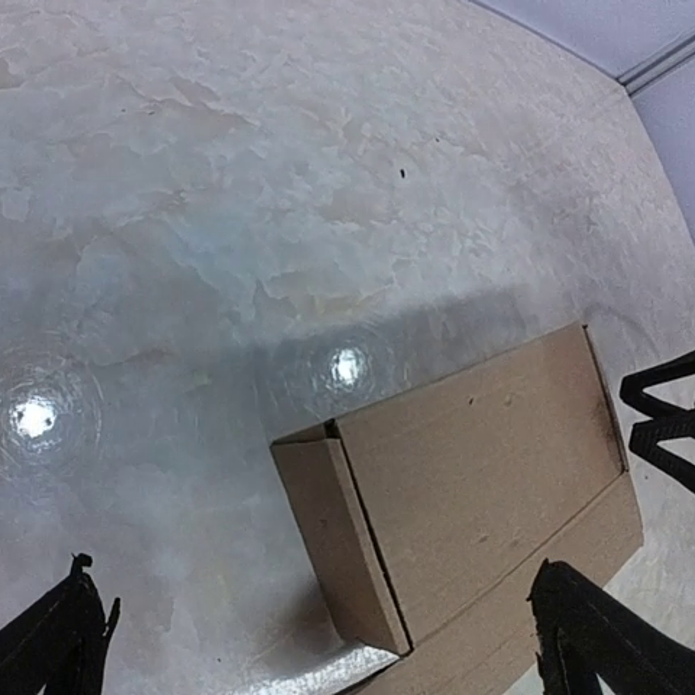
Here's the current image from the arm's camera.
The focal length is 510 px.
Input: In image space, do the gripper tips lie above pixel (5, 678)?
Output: yes
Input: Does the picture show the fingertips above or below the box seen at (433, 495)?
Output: below
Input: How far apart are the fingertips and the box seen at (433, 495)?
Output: 10.1 cm
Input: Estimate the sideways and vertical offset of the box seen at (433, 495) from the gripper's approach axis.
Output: right by 4.5 cm and down by 4.4 cm
